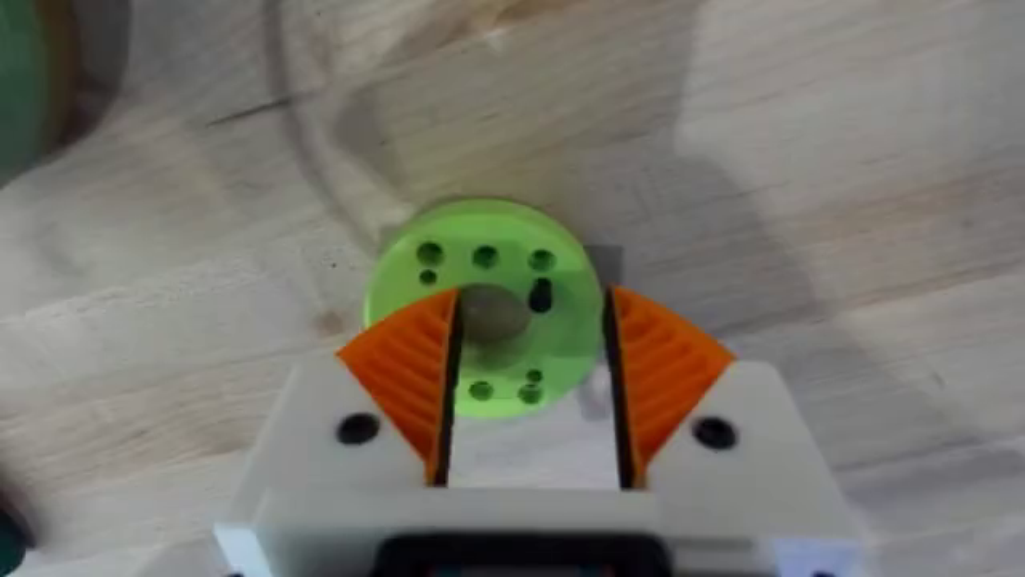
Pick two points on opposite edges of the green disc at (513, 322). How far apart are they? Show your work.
Real size ≈ 8.8 cm
Edges: (410, 222), (576, 384)
Size in the image = √((576 - 410)² + (384 - 222)²) = 232 px
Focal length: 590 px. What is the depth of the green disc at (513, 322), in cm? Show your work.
Depth = focal length · real size / size in the image = 590 · 8.8 / 232 = 22.4 cm
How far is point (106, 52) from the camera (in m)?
0.191
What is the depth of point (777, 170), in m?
0.205
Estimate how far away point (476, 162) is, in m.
0.206
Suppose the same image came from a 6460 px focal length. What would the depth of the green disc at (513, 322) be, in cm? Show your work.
Depth = focal length · real size / size in the image = 6460 · 8.8 / 232 = 245.0 cm
